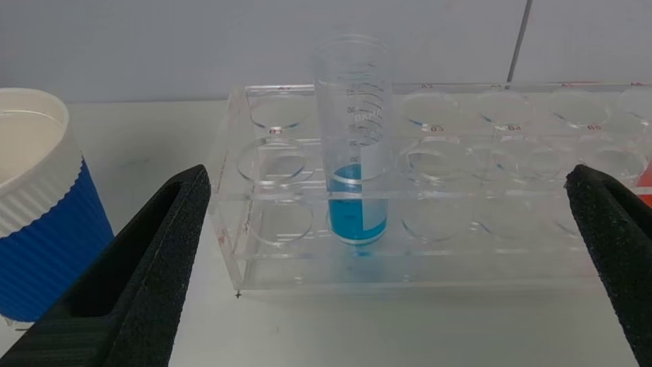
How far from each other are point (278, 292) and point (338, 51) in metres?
0.184

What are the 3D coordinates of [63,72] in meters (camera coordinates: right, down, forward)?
(-0.203, -0.086, 0.363)

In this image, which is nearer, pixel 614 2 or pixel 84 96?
pixel 614 2

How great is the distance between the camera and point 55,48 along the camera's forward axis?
13.75 inches

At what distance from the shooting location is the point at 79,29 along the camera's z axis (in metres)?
0.338

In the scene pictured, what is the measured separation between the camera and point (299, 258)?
25.5 cm

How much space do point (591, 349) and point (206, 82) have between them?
315 millimetres

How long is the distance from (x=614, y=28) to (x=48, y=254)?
38.4 cm

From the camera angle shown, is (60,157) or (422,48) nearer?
(60,157)

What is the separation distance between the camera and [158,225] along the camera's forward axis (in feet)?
0.320

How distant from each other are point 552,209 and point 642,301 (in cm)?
17.4

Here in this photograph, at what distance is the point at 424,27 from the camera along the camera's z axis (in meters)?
0.325

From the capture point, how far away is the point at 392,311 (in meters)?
0.238

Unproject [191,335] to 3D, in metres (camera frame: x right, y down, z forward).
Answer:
(-0.069, 0.078, 0.236)

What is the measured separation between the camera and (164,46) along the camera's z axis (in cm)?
34.4

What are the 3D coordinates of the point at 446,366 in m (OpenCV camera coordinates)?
(0.058, 0.088, 0.213)

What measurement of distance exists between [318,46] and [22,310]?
0.798 feet

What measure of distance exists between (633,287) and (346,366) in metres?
0.157

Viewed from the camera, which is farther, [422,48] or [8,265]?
[422,48]

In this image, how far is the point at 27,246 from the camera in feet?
0.641

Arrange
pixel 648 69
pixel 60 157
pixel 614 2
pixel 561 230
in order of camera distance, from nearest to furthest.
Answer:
pixel 60 157
pixel 561 230
pixel 614 2
pixel 648 69

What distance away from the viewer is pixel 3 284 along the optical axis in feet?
0.671

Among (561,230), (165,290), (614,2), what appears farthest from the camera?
(614,2)
